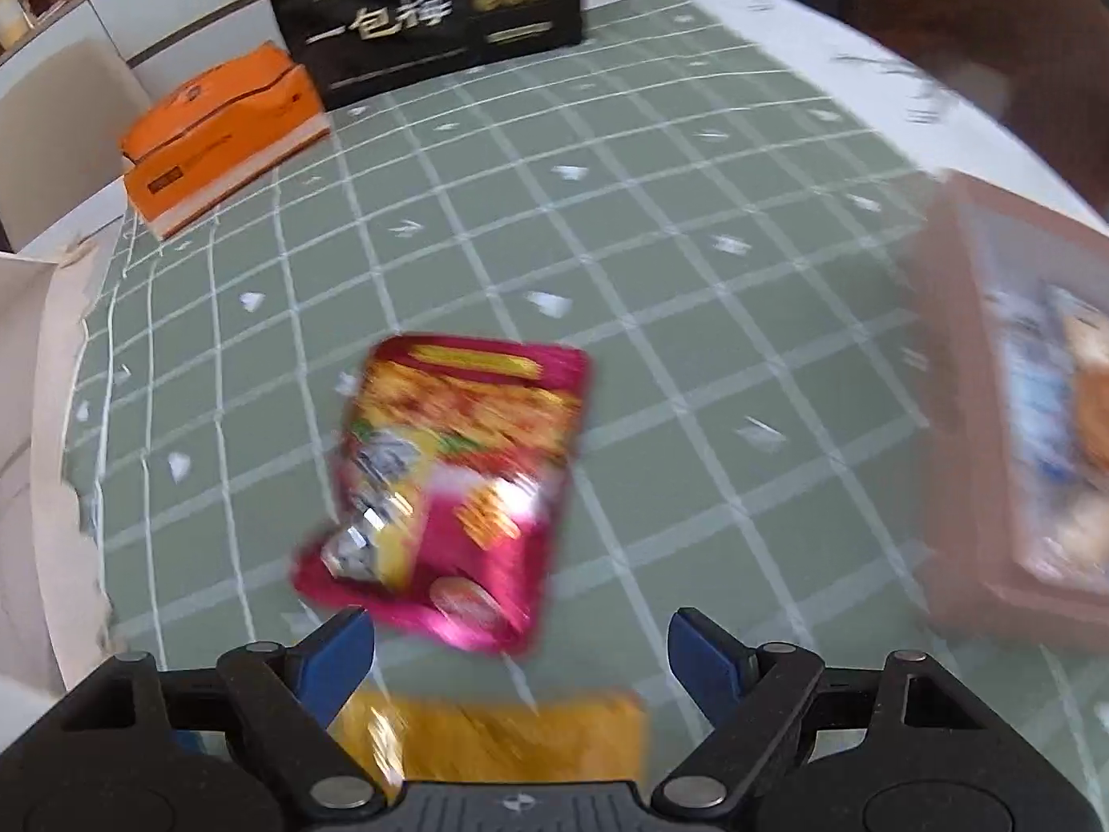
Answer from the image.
Query: 70 mm wide hole, the red snack pouch pass or not
(yes/no)
Result: no
Query: How far is the red snack pouch from me, looking through this camera in mm?
Result: 234
